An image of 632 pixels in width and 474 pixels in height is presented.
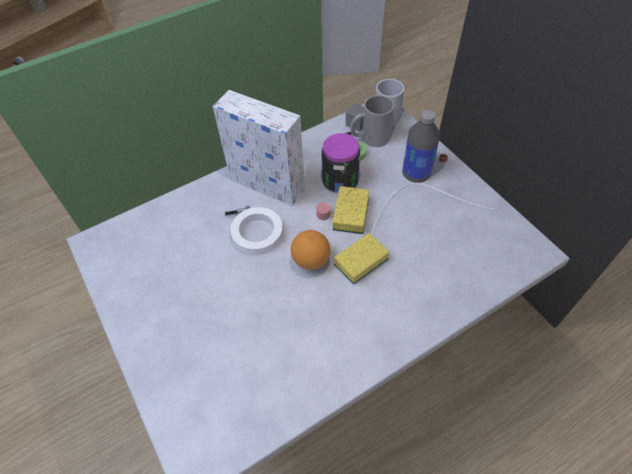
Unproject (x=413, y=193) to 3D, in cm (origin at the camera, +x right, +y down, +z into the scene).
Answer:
(22.4, -9.9, 116.8)

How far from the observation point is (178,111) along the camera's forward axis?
147.0 cm

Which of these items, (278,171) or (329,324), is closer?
(329,324)

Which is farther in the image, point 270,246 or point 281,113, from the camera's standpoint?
point 270,246

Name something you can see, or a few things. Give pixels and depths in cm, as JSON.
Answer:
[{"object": "jar", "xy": [340, 162], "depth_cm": 109.1}]

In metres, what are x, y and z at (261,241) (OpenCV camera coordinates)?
(-0.114, 0.009, 1.072)

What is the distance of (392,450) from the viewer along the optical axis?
1423 millimetres

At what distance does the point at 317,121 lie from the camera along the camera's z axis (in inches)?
71.94

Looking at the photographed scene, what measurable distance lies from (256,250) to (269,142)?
0.226 metres

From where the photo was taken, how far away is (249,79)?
1.528 meters

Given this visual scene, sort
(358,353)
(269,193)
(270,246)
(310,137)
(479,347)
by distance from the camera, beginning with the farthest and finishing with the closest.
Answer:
1. (479,347)
2. (310,137)
3. (269,193)
4. (270,246)
5. (358,353)

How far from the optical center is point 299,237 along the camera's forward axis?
3.342ft

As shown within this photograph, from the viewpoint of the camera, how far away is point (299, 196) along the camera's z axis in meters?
1.169

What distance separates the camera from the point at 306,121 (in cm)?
179.6

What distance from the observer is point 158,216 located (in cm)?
114.9

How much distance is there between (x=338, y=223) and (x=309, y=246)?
4.57 inches

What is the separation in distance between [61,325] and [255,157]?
1.030 metres

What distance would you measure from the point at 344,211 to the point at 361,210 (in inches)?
1.48
